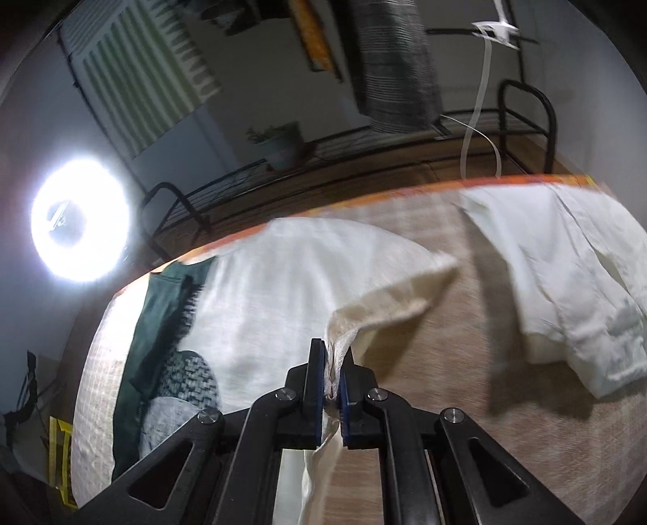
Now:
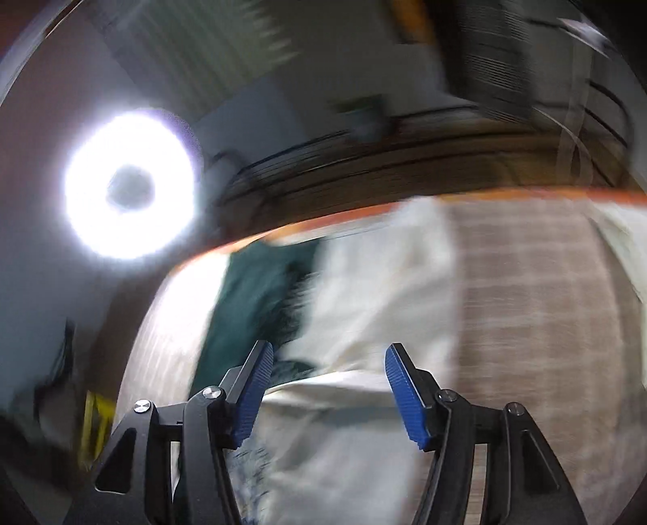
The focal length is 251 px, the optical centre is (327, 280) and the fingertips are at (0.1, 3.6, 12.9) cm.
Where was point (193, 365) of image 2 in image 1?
[121, 373]
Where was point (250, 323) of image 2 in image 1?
[159, 328]
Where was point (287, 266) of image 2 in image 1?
[183, 281]
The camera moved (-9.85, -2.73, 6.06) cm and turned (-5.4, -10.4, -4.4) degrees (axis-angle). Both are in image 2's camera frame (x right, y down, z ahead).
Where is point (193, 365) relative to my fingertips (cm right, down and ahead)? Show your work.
Match in image 1: (121, 373)
Lens distortion: too large to triangulate
Depth ≈ 30.0 cm
Right of the camera ≈ -18.8 cm
Down from the camera ≈ 11.9 cm
From the fingertips = (right, down, depth) − fingertips = (-18.8, 11.9, 30.0) − (0.1, 3.6, 12.9) = (-18.9, 8.3, 17.1) cm
Would the fingertips close on that exact spot? no
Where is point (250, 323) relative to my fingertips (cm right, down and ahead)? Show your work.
Match in image 1: (159, 328)
Lens distortion: too large to triangulate
Depth ≈ 27.9 cm
Right of the camera ≈ -9.0 cm
Down from the camera ≈ 5.0 cm
From the fingertips = (right, down, depth) − fingertips = (-9.0, 5.0, 27.9) − (0.1, 3.6, 12.9) = (-9.1, 1.4, 15.0) cm
Would the fingertips close on that exact spot? no
